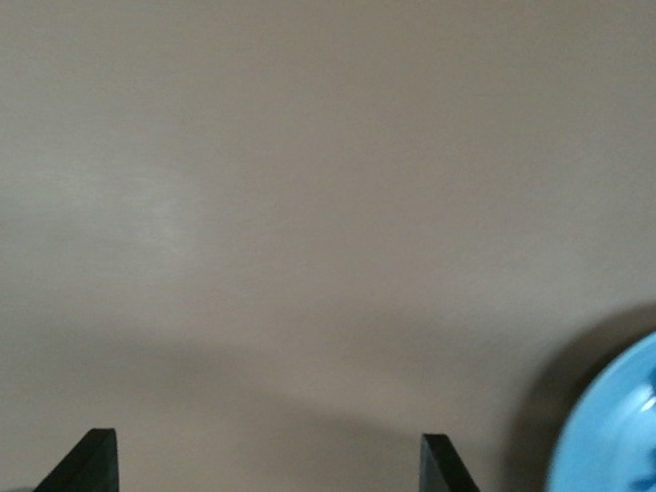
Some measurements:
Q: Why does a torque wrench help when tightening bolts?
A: It lets you tighten a bolt to a set torque, so it is neither too loose nor too tight.
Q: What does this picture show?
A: A close view of a plain beige-grey surface, with two dark gripper fingers at the bottom edge and part of a round blue dish-like object at the lower right.
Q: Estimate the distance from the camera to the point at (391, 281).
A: 10.8 in
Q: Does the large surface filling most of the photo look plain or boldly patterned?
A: Plain, with soft shadows
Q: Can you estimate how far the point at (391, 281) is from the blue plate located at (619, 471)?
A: 6.0 in
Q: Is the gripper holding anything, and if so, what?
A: No, nothing
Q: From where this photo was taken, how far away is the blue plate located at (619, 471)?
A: 10.5 in
